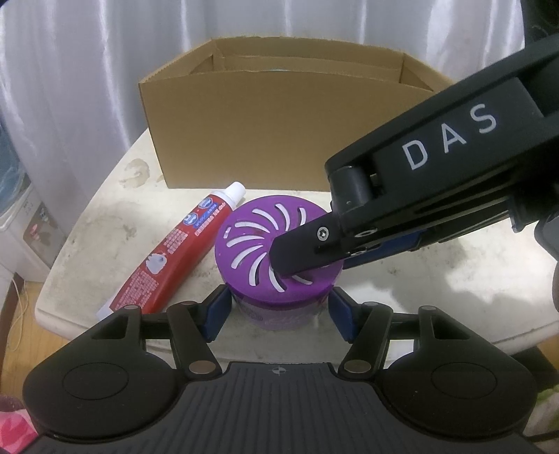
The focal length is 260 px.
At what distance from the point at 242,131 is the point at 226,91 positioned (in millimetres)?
36

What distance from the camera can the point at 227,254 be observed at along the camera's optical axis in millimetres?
124

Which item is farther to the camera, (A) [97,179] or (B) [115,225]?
(A) [97,179]

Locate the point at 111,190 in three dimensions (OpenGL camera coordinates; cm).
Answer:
(-18.3, 4.5, -24.4)

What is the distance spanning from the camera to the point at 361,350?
0.227 ft

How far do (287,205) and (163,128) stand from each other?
13.2 centimetres

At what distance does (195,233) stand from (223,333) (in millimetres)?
70

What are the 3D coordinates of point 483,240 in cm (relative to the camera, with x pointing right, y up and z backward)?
(20.2, -1.0, -19.9)

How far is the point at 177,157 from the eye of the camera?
21.4 cm

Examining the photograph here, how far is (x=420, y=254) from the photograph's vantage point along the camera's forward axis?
0.629 feet

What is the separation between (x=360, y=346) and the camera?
0.234 feet

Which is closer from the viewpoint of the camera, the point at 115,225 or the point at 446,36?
the point at 115,225

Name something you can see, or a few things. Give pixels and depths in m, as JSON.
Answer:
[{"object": "cardboard box", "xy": [262, 140], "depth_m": 0.201}, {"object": "red toothpaste tube", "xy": [175, 258], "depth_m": 0.166}, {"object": "tabletop", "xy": [437, 279], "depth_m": 0.176}, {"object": "purple air freshener can", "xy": [252, 241], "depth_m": 0.129}]

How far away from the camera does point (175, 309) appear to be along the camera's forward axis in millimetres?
95

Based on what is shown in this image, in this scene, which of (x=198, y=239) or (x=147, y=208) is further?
(x=147, y=208)

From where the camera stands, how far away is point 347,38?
39.4 centimetres

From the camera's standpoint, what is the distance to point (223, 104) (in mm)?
177

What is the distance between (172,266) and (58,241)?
3.368 feet
